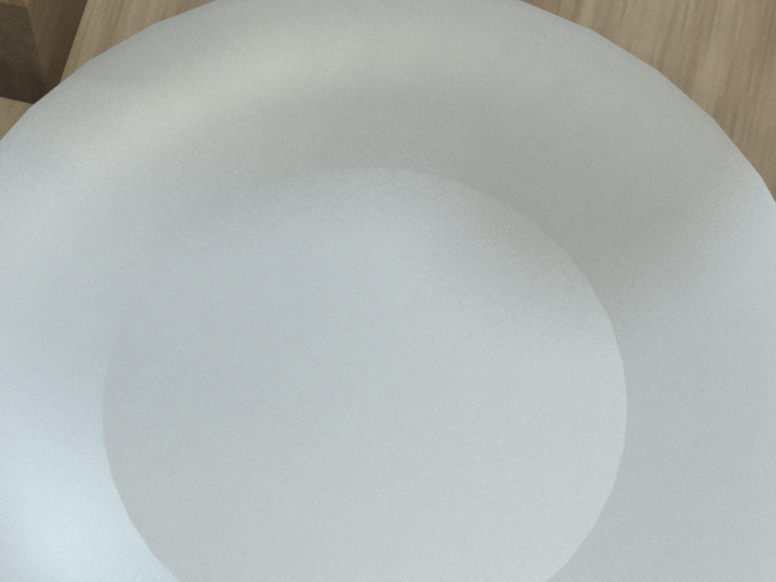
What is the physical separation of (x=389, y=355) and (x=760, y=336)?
3.51 inches

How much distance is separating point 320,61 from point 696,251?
106 mm

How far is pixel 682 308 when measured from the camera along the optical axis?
0.667 metres

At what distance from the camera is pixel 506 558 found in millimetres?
646

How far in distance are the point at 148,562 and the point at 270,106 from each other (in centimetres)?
12.1

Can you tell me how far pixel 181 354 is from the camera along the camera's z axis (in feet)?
2.196

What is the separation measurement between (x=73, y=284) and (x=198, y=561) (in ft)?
0.251

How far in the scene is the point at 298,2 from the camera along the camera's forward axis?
0.696 meters

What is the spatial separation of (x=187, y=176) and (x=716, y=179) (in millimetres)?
130

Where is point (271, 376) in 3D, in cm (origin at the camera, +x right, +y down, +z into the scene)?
(-2.8, 2.1, 66.7)

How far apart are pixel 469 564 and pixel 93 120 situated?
14.5 centimetres

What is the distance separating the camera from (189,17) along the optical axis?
694 mm

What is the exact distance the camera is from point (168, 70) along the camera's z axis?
69.0cm

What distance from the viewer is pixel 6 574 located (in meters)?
0.635

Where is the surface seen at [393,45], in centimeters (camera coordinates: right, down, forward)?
(0.1, -6.1, 69.4)

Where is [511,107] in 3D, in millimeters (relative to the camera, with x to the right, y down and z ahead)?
(31, -46, 689)

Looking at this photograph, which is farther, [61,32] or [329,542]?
[61,32]

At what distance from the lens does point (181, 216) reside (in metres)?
0.684

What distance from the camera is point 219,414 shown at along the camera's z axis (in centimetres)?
66.2
